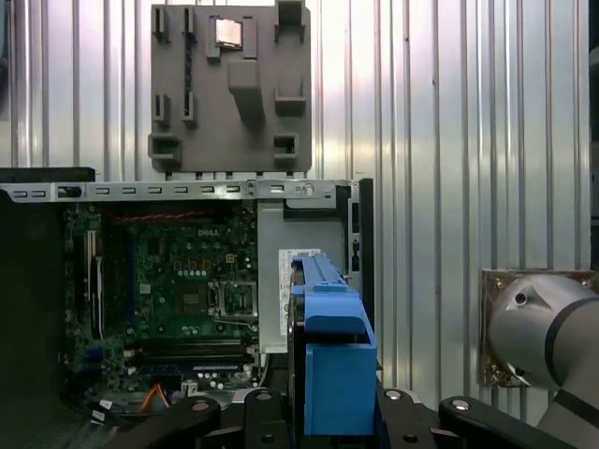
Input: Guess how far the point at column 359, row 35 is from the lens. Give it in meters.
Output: 0.502 m.
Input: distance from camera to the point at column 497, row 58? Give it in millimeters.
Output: 510 mm.
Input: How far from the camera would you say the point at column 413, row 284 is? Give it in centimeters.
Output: 50.5 cm.
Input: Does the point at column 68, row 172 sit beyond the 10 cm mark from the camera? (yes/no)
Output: Yes.
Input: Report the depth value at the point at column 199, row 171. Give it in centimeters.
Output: 48.6 cm.
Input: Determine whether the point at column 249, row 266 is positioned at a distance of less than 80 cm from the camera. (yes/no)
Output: Yes.
